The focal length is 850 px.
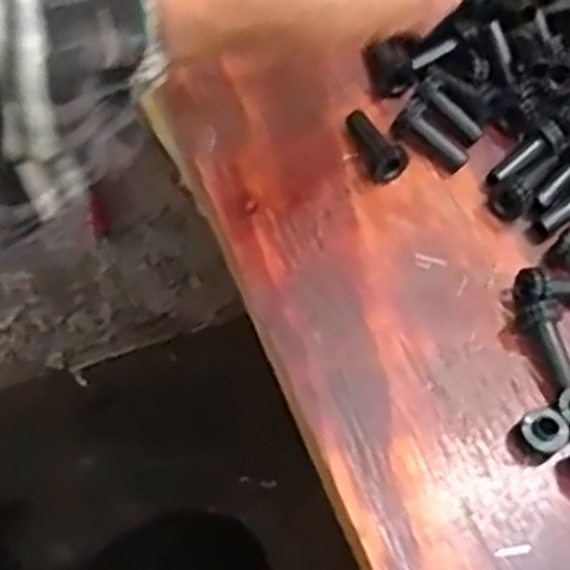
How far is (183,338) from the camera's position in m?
1.198

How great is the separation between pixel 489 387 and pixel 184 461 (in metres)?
0.839

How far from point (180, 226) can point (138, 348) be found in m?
0.268

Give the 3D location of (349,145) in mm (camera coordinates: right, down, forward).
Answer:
(30, -64, 421)

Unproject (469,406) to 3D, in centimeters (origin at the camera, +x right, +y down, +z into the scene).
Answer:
(7.6, 5.1, 35.6)

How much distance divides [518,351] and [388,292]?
0.060m

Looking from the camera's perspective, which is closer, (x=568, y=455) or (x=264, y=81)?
(x=568, y=455)

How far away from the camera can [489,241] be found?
0.401 metres

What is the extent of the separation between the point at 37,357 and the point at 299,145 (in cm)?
78.7

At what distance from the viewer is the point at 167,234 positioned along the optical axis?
98.1 cm

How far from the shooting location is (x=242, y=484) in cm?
112.7

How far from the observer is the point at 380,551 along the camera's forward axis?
1.044 feet

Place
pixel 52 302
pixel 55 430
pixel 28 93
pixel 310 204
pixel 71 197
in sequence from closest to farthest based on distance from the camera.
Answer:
1. pixel 28 93
2. pixel 71 197
3. pixel 310 204
4. pixel 52 302
5. pixel 55 430

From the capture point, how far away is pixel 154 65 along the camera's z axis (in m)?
0.312

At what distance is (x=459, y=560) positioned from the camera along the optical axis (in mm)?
320

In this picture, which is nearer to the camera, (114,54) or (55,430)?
(114,54)

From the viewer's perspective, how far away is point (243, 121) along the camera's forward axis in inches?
16.63

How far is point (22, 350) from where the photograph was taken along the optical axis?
1088 mm

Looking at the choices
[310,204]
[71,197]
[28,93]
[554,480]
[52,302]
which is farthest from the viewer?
[52,302]

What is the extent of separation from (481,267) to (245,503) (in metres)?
0.796

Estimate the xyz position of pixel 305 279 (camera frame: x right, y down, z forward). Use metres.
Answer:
(0.008, -0.002, 0.380)

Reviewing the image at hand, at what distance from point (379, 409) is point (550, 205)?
0.132 m

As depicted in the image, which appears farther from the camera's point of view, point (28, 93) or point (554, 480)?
point (554, 480)
